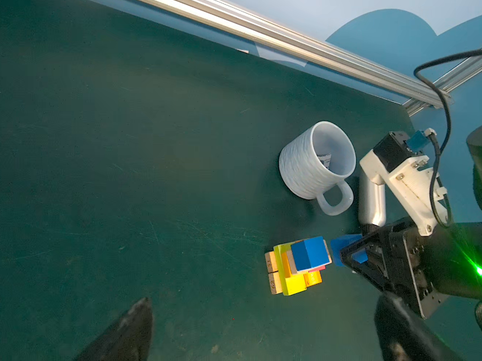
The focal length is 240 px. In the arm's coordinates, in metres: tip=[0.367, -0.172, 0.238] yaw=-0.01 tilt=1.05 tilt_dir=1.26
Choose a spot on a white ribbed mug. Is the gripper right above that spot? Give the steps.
White ribbed mug: at (309, 175)
Spot straight below the gripper: (167, 311)
Offset right in the image ≈ 0.166 m
Offset up in the image ≈ 0.167 m
Image right, in the arm's axes = (cos(yaw), sin(yaw)) = (cos(-0.01), sin(-0.01)) = (1.000, -0.010)
Image up, in the arm's axes = (-sin(yaw), cos(yaw)) = (0.010, 1.000)
Move = offset right × image right + offset up × image up = 0.166 × (1.000, -0.010) + 0.167 × (0.010, 1.000) = (0.168, 0.165) m
Target = tip + move = (0.367, -0.172) + (0.168, 0.165) = (0.535, -0.007) m
Length of the move = √(0.168² + 0.165²) = 0.235 m
Lined up (within 0.02 m)? 0.235 ≥ 0.02, so no
